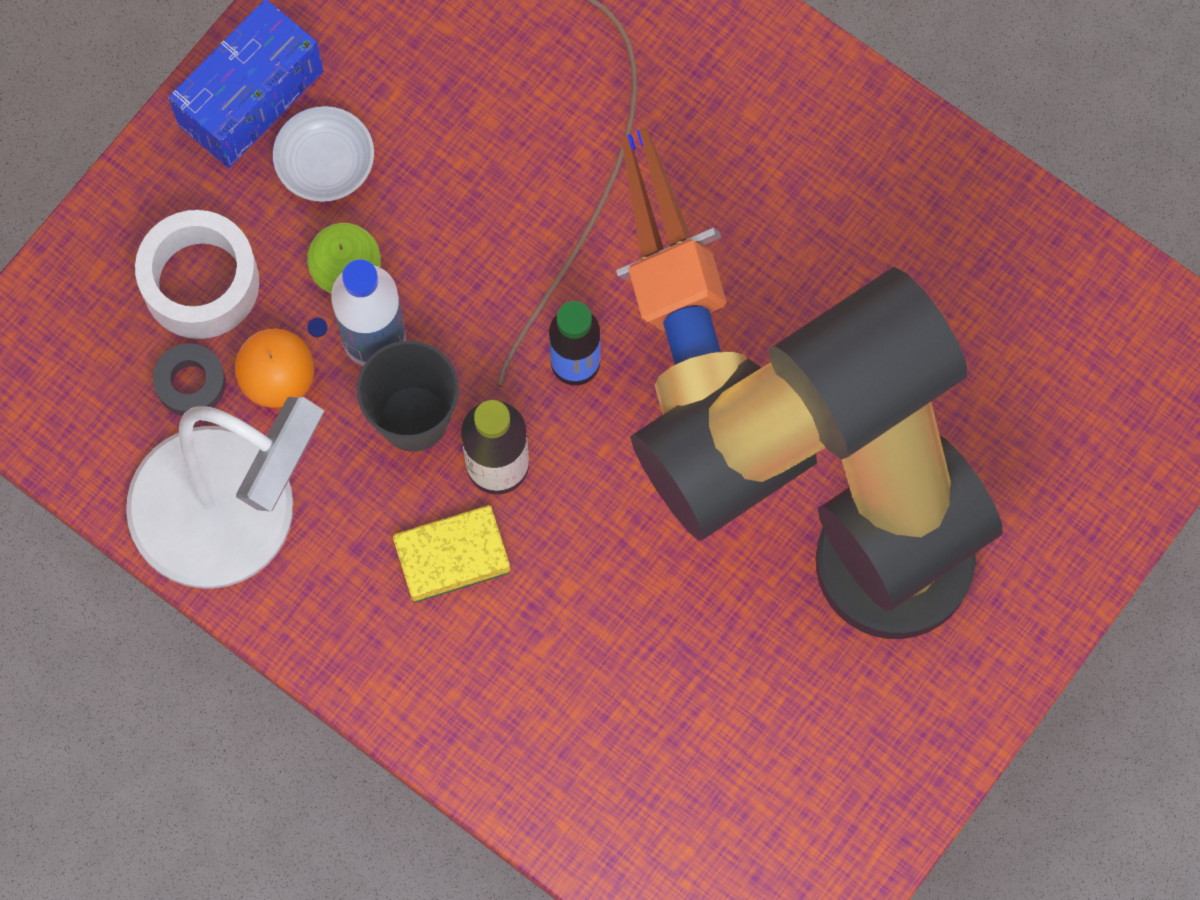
the spot at pixel 213,17 range from camera (cm)	362
the sponge at 451,554 camera depth (cm)	275
the bottle at 366,310 camera distance (cm)	269
measured depth of the spot at pixel 861,571 (cm)	263
the spot at pixel 158,468 distance from viewpoint (cm)	278
the spot at pixel 1080,382 to the bottle at 366,310 dist (cm)	65
